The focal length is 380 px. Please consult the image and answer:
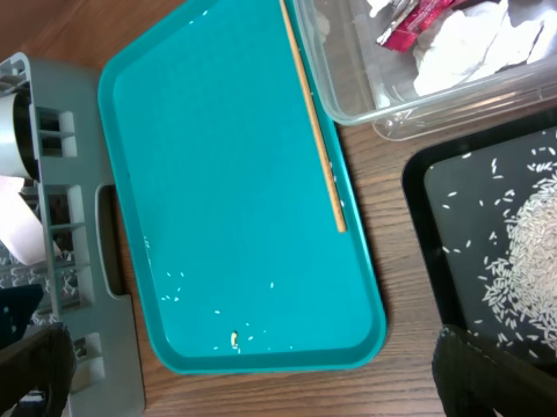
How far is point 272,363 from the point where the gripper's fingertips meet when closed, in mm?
328

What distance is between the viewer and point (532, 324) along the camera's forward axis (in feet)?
0.959

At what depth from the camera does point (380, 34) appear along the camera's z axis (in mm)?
325

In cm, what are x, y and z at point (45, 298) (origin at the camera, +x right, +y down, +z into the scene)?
(-35.9, 13.9, 55.4)

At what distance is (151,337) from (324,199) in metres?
0.289

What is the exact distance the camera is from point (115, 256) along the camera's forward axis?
50.1 centimetres

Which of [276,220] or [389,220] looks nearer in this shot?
[389,220]

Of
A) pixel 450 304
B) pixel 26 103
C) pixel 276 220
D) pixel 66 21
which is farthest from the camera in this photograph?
pixel 66 21

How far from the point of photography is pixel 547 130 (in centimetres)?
28.2

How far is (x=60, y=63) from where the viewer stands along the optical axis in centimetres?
46.2

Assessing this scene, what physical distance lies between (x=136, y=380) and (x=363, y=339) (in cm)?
31.6

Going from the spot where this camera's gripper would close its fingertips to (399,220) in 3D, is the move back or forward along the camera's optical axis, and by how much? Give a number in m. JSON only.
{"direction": "forward", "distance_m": 0.241}

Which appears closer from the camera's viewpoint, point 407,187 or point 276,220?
point 407,187

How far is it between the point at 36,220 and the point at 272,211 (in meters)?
0.305

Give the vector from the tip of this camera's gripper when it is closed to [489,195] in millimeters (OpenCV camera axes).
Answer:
(169, -45, 206)

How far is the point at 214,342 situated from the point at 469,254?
288 mm

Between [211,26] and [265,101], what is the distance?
11.5 centimetres

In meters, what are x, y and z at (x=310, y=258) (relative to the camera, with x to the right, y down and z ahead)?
(0.031, 0.050, 0.374)

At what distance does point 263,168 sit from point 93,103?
27.2cm

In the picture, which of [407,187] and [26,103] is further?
[26,103]

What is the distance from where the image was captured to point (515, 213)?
0.293 meters

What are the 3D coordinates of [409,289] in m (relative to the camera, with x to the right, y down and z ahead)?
(0.112, 0.070, 0.335)

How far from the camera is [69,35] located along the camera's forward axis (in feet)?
1.784

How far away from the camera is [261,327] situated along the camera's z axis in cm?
40.5

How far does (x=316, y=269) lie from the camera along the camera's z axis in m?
0.372

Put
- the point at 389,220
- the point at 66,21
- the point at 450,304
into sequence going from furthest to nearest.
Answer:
the point at 66,21 > the point at 389,220 > the point at 450,304

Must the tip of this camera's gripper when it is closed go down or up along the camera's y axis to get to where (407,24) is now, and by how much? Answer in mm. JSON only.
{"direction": "up", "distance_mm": 163}
